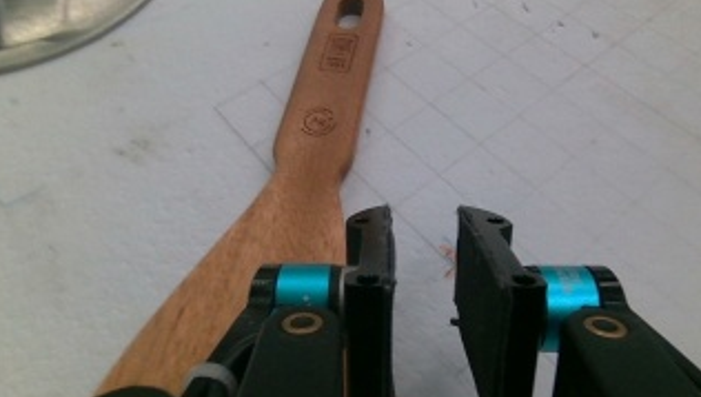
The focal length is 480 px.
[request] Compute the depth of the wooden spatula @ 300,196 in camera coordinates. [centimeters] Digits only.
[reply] 14.2
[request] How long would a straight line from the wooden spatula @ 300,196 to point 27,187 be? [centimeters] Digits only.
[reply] 8.8
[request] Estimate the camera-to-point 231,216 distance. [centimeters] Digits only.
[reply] 14.8
